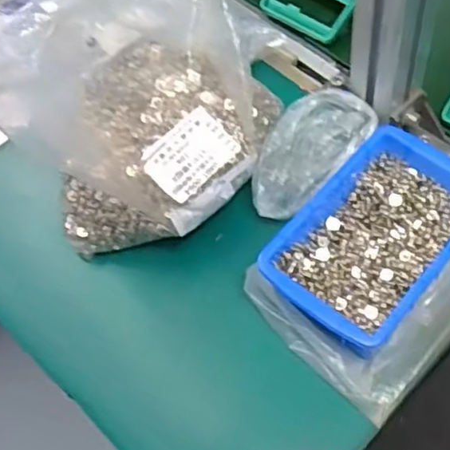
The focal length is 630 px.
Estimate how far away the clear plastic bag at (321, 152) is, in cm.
47.7
